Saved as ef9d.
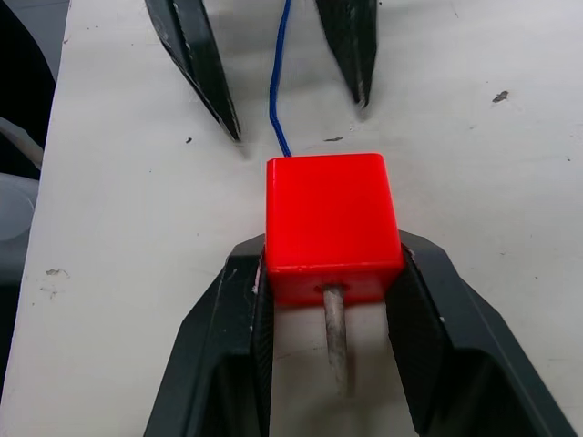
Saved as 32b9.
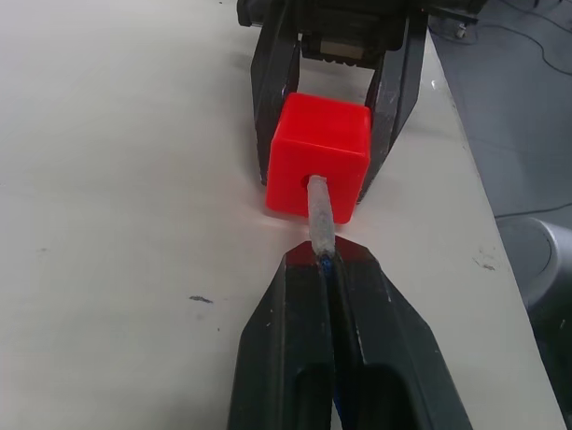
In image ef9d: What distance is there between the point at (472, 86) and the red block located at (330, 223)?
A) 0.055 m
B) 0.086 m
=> B)
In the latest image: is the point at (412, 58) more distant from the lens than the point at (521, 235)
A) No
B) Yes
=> A)
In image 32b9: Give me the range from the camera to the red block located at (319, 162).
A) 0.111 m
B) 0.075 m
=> A)
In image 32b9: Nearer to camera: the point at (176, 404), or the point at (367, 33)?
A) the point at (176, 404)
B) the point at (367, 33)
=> A)
